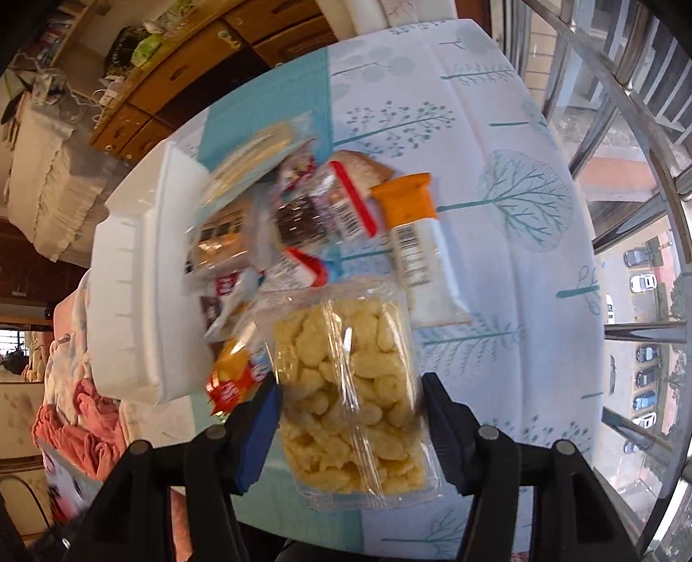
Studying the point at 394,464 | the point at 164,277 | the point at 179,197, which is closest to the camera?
the point at 394,464

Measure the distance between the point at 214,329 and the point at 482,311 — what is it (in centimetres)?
23.0

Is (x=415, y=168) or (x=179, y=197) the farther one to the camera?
(x=179, y=197)

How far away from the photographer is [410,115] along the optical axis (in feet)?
0.81

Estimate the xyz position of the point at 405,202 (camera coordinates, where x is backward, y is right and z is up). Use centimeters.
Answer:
(-21.8, 4.8, 6.4)

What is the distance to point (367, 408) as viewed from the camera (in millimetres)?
94

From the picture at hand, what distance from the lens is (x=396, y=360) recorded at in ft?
0.31

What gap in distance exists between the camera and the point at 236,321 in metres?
0.23

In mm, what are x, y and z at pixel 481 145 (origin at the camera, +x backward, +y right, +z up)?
(-217, 124, 129)

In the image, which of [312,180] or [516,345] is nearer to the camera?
[516,345]

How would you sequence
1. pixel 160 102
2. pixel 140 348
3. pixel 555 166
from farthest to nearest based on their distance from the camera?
pixel 160 102, pixel 140 348, pixel 555 166

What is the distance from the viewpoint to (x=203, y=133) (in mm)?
376

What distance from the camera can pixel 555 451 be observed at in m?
0.05

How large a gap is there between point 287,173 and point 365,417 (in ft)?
0.71

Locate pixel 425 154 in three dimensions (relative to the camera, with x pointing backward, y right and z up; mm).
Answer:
(-236, 73, 119)

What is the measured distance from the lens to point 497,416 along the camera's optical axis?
18.2 centimetres

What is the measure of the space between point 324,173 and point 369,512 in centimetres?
33.0

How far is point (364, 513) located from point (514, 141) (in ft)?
1.27

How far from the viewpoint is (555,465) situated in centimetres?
4.7

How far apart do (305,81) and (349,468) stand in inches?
16.30

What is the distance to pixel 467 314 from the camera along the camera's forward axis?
197 mm

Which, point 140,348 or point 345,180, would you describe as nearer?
point 345,180

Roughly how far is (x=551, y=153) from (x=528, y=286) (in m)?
0.14
